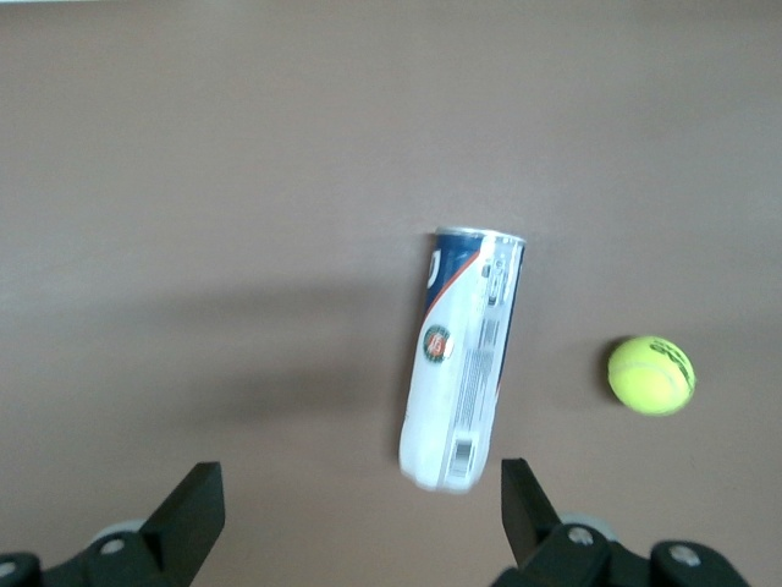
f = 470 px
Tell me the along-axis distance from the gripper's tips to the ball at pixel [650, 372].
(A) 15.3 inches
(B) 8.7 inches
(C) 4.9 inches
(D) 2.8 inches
B
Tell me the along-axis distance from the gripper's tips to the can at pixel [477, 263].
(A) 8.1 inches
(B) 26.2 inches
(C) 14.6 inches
A
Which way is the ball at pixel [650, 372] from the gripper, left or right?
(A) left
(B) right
B
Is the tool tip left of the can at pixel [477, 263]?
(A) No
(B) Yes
B
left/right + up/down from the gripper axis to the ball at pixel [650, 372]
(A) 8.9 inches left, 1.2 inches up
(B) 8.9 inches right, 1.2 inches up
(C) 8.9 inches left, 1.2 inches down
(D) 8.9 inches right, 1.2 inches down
D
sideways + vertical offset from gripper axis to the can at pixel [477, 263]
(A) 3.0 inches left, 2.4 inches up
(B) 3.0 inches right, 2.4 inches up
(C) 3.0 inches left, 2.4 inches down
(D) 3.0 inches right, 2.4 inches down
B
